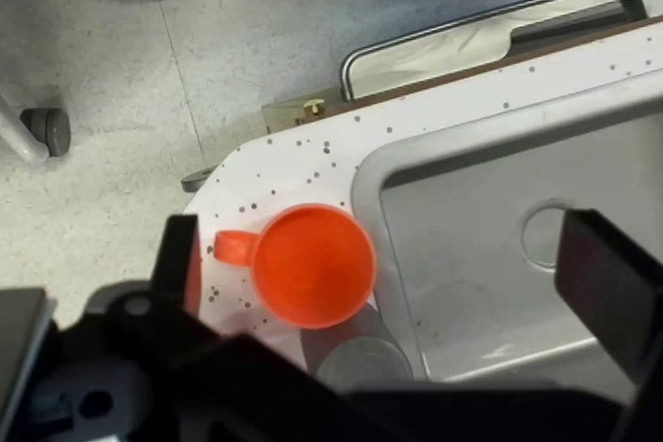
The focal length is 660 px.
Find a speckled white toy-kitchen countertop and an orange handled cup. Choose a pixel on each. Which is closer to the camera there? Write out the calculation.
Speckled white toy-kitchen countertop: at (282, 172), depth ≈ 34.1 cm
Orange handled cup: at (315, 265), depth ≈ 30.6 cm
Depths: 30.6 < 34.1
Closer: orange handled cup
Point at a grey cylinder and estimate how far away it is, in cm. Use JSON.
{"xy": [363, 360], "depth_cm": 27.6}
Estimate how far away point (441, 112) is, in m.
0.341
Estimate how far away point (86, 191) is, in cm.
90.0
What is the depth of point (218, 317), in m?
0.347
